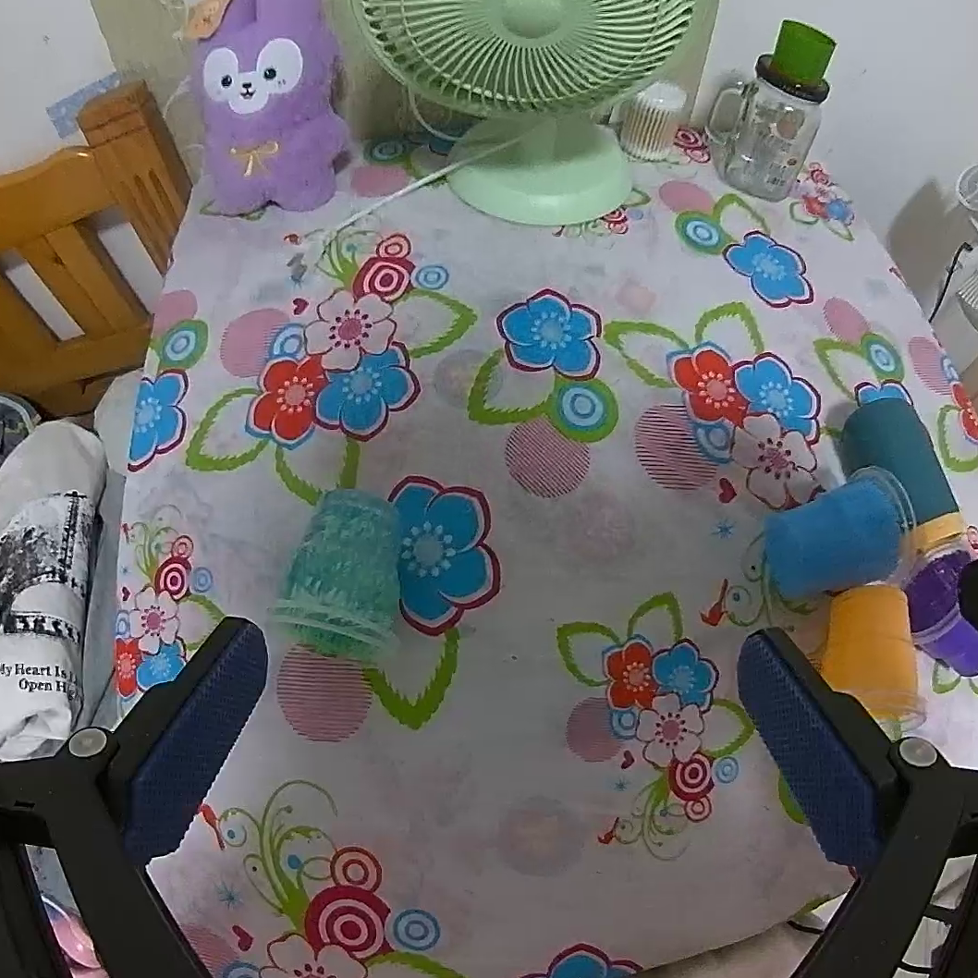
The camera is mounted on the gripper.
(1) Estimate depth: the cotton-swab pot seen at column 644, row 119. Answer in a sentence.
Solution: From where the picture was taken, the cotton-swab pot seen at column 644, row 119 is about 46.5 cm away.
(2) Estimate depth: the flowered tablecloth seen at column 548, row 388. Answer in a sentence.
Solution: From where the picture was taken, the flowered tablecloth seen at column 548, row 388 is about 38.2 cm away.
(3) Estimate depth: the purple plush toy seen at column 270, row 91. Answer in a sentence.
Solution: From where the picture was taken, the purple plush toy seen at column 270, row 91 is about 36.4 cm away.
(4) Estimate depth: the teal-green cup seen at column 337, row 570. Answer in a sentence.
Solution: From where the picture was taken, the teal-green cup seen at column 337, row 570 is about 26.5 cm away.
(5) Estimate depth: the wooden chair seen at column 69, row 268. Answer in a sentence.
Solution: From where the picture was taken, the wooden chair seen at column 69, row 268 is about 50.7 cm away.
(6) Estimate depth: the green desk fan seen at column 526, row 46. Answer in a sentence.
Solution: From where the picture was taken, the green desk fan seen at column 526, row 46 is about 27.0 cm away.
